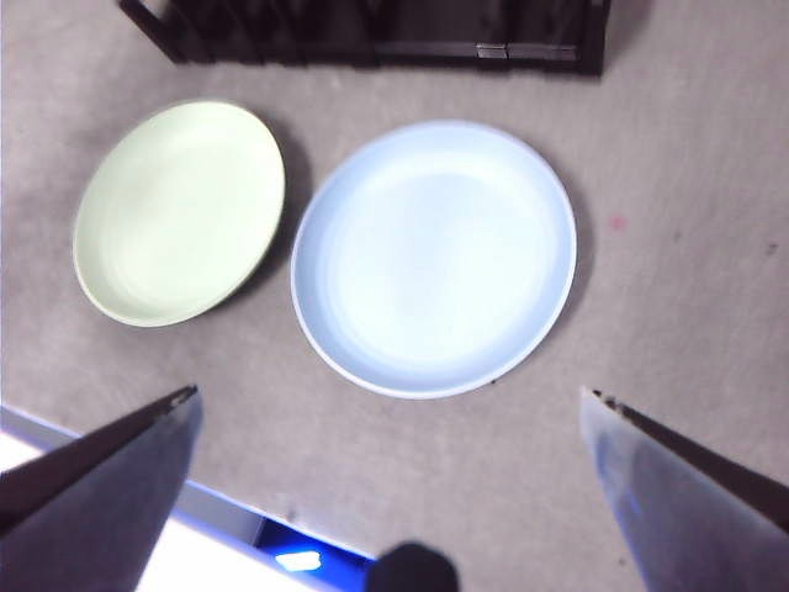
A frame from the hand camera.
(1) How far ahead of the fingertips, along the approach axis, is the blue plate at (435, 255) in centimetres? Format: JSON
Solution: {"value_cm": 26.7}
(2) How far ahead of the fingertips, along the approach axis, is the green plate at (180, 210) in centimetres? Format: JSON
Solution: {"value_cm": 36.2}
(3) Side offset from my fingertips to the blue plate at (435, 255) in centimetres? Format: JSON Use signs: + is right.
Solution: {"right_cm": 2.3}
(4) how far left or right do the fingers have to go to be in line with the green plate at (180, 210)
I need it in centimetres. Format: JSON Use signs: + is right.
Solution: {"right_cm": -19.3}
